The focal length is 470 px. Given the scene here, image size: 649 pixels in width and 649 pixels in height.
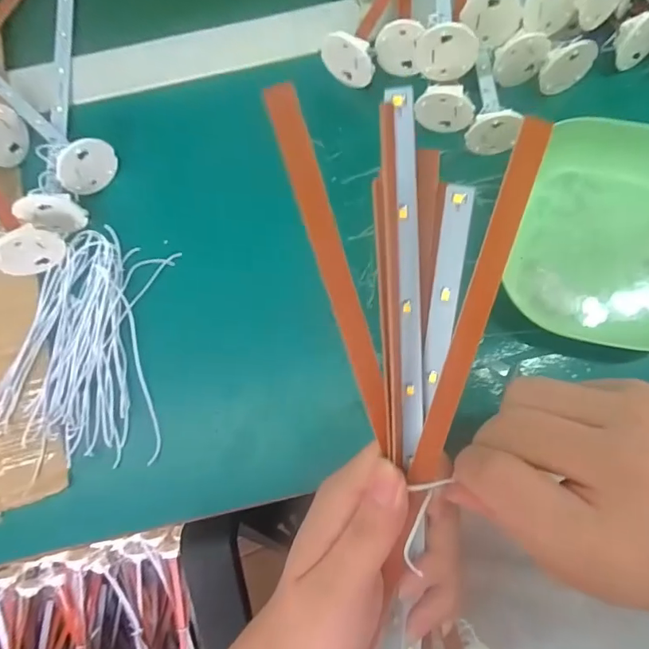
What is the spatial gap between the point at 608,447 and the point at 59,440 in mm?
321

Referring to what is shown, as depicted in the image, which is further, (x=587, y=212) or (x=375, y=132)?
(x=375, y=132)

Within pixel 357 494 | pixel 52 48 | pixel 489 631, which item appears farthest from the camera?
pixel 52 48

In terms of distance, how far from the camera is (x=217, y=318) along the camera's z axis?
398 millimetres

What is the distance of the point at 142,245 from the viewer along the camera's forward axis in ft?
1.142

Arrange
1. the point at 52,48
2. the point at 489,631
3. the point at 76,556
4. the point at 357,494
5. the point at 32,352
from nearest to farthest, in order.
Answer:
the point at 357,494 → the point at 489,631 → the point at 32,352 → the point at 52,48 → the point at 76,556

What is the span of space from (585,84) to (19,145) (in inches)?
15.85

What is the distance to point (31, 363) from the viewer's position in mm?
334

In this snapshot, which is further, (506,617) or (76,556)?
(76,556)

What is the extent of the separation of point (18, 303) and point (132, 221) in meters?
0.106

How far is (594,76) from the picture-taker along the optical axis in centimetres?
31.9

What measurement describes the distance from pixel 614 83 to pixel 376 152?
0.586 ft

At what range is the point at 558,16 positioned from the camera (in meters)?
0.292

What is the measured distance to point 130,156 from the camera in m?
0.353

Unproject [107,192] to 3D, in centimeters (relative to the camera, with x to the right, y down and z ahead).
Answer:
(-14.7, -9.1, 35.4)

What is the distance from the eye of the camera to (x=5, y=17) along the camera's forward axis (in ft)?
1.276

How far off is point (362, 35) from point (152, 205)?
0.617ft

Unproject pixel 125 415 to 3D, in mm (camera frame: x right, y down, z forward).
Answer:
(-124, 59, 322)

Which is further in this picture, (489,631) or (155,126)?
(155,126)

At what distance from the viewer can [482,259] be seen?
15.5 centimetres

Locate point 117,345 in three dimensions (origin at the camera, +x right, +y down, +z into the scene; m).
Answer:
(-0.131, 0.014, 0.328)

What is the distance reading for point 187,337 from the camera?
38.4 cm

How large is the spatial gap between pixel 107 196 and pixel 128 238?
34 millimetres
